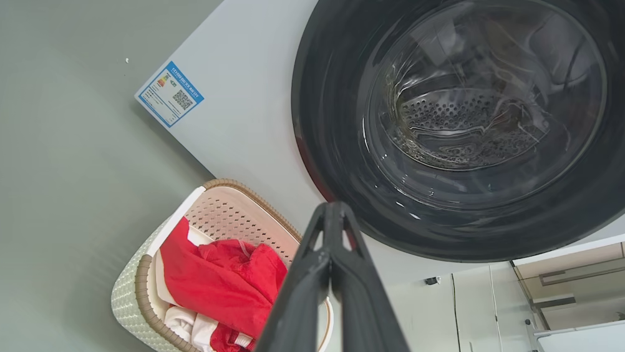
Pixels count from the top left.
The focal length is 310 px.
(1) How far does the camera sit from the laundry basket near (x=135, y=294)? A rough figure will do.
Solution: 32 cm
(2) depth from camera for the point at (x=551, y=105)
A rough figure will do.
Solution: 38 cm
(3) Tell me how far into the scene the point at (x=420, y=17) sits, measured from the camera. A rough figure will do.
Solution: 36 cm
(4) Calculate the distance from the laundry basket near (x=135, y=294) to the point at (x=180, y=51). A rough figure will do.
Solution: 34 cm
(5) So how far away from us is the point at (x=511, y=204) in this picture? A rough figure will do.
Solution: 45 cm
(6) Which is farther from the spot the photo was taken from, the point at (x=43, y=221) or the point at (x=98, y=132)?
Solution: the point at (x=98, y=132)
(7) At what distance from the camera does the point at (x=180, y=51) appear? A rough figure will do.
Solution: 46 cm
